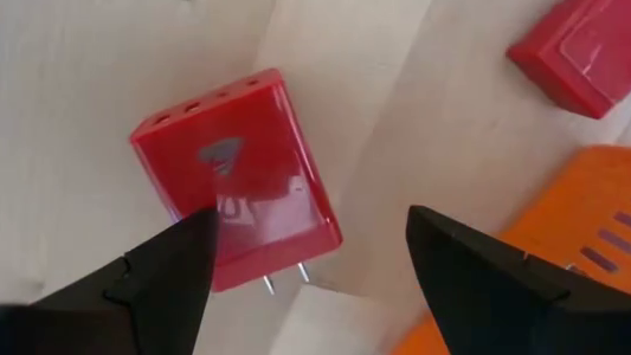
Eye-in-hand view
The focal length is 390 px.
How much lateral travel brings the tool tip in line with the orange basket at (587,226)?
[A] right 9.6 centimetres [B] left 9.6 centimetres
[A]

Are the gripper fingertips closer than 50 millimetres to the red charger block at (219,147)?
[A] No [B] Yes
[B]

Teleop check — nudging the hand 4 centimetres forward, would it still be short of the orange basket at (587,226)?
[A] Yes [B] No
[B]

